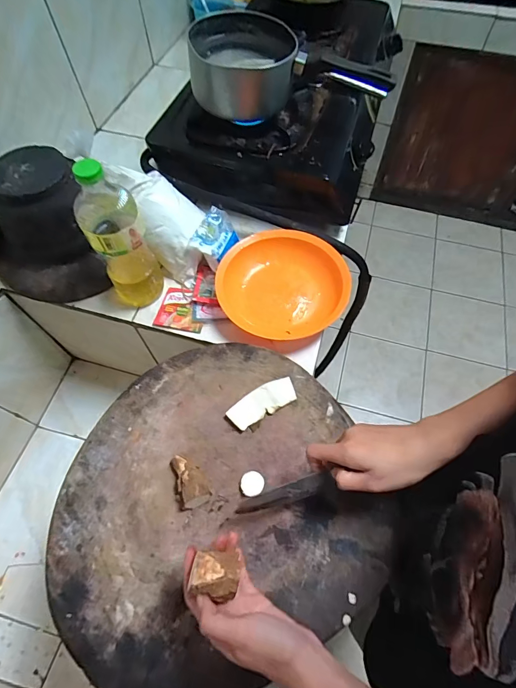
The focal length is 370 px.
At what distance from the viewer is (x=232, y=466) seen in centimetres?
44.8

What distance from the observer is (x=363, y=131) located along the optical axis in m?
0.755

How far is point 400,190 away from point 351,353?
84.7 centimetres

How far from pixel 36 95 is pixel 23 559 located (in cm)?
82.4

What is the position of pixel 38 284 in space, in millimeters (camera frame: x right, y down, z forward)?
(-341, -95, 589)

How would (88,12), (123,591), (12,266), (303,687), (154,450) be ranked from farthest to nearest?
1. (88,12)
2. (12,266)
3. (154,450)
4. (123,591)
5. (303,687)

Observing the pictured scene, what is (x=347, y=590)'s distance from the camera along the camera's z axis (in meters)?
0.392

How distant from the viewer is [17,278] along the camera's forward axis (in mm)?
595

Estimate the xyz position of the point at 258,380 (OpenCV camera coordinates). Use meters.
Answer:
(0.001, 0.047, 0.496)

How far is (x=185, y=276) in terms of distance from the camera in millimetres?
620

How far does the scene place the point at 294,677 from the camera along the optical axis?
28.3 centimetres

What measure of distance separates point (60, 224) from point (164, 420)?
314mm

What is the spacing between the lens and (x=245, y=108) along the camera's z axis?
1.895 ft

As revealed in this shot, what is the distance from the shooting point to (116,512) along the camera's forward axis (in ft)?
1.412

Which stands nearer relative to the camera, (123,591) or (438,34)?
(123,591)

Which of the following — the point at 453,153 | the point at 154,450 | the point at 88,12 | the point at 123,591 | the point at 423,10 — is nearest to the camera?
the point at 123,591

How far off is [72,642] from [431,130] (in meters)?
1.745

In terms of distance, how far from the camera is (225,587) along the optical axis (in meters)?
0.323

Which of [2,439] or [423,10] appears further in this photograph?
[423,10]

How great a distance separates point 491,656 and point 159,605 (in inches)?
11.57

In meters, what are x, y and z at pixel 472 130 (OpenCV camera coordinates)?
(0.829, -0.824, 1.372)

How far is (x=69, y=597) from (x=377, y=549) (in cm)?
31.8

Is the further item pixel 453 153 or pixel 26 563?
pixel 453 153
